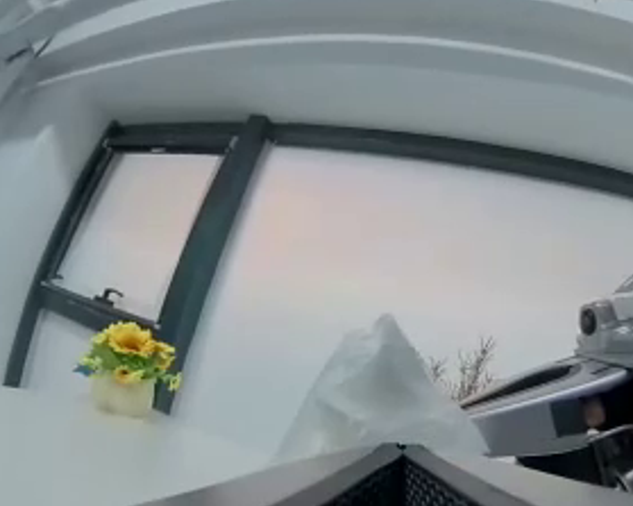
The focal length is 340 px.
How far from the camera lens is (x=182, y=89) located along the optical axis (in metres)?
1.355

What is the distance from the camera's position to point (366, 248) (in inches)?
43.69

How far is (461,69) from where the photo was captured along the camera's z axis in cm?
84.8

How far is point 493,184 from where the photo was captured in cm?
104.5

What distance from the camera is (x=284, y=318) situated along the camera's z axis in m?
1.114

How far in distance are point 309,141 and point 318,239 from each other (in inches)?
16.10

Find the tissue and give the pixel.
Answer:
(368, 384)

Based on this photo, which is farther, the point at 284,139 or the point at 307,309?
the point at 284,139

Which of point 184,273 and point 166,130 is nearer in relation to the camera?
point 184,273

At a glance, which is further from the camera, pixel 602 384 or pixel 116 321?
pixel 116 321

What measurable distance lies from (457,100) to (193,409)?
131.0cm

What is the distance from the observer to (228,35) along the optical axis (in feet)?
4.099

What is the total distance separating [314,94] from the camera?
1146 millimetres

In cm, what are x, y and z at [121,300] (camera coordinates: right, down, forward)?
(-79.1, 18.0, 134.9)

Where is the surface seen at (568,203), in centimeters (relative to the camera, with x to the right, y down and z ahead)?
(82.1, -18.2, 93.6)

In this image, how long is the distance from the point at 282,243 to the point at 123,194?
889mm

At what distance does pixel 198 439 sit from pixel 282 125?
113.1 centimetres

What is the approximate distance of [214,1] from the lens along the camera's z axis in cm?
115.0
